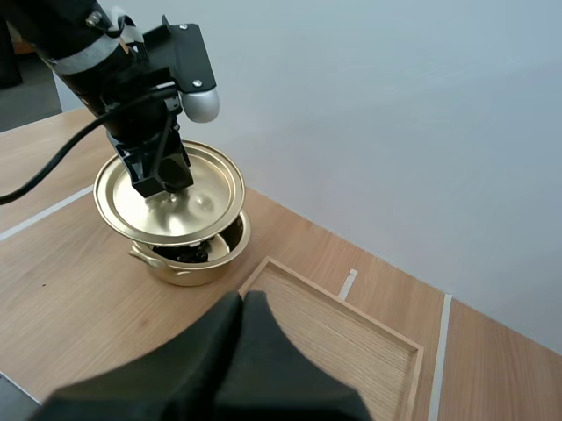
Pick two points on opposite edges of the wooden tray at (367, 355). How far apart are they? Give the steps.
Physical size: about 26.8 cm
Edge pixels: (264, 259), (415, 399)
Size in pixels = sqrt((415 - 264)^2 + (399 - 259)^2) = 206 px
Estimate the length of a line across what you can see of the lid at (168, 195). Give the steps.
Physical size: about 16.8 cm
Edge pixels: (99, 211), (242, 180)
Size in pixels = sqrt((242 - 99)^2 + (211 - 180)^2) = 146 px
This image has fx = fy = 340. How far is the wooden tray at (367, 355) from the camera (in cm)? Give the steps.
Distance = focal length * physical size / size in pixels = 340 * 26.8 / 206 = 44.2 cm
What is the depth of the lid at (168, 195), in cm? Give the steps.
Distance = focal length * physical size / size in pixels = 340 * 16.8 / 146 = 39.1 cm
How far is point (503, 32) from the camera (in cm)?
36.6
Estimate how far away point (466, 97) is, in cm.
41.6
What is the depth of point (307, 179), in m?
0.599
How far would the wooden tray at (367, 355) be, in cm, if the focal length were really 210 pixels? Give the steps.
Distance = focal length * physical size / size in pixels = 210 * 26.8 / 206 = 27.3 cm
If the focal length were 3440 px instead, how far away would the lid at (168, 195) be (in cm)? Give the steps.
Distance = focal length * physical size / size in pixels = 3440 * 16.8 / 146 = 395.8 cm
